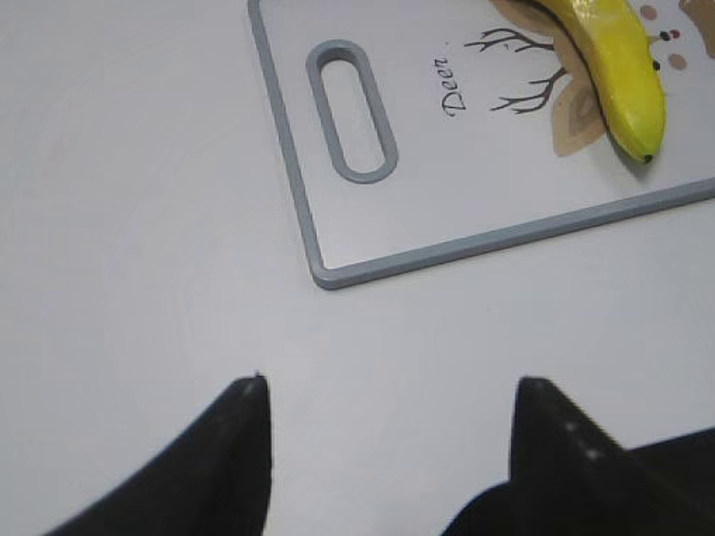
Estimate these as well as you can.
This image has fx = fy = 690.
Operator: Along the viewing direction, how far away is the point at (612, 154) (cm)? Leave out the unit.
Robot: 40.4
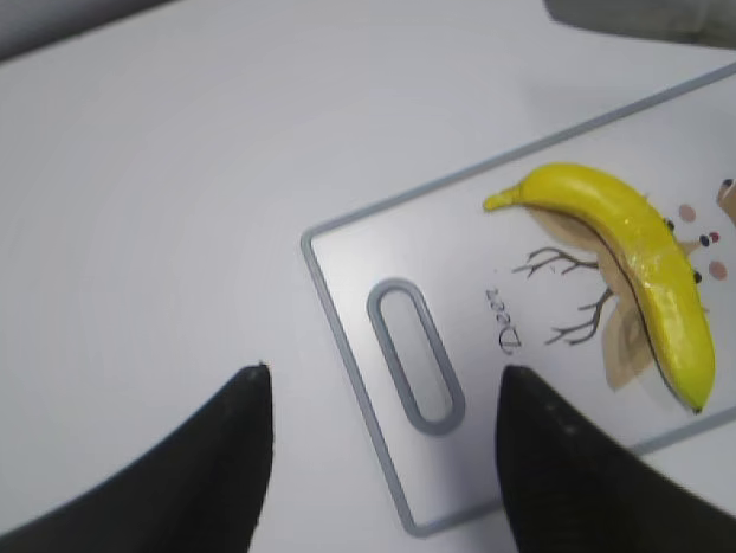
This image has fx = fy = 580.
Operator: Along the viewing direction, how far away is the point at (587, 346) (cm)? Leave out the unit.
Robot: 38.7
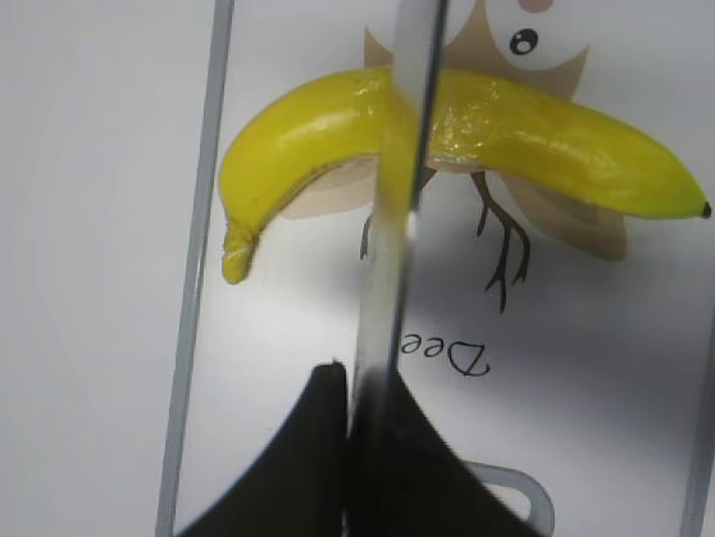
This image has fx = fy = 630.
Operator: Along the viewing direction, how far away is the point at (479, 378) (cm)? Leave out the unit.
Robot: 26.4
